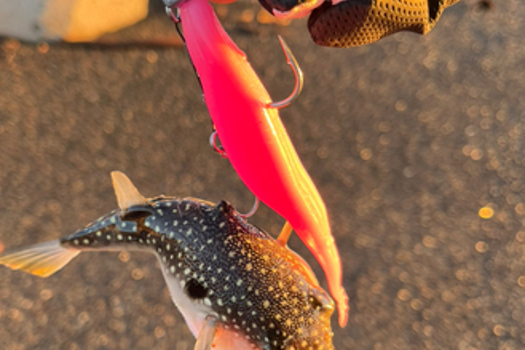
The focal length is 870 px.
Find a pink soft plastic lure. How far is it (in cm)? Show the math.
Pixel: (259, 136)
Edge pixels: (182, 2), (345, 322)
Size in the image = sqrt((345 - 182)^2 + (322 - 2)^2) = 359 px
True size ≈ 8.0 cm
Distance from the camera = focal length * true size / size in the image = 870 * 8.0 / 359 = 19.4 cm
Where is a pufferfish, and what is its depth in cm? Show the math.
Pixel: (211, 277)
Edge pixels: (3, 254), (329, 334)
Size in the image = sqrt((329 - 3)^2 + (334 - 254)^2) = 336 px
True size ≈ 7.6 cm
Distance from the camera = focal length * true size / size in the image = 870 * 7.6 / 336 = 19.7 cm
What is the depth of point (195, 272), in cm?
20.0
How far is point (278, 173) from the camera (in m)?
0.20
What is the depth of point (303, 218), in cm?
20.0
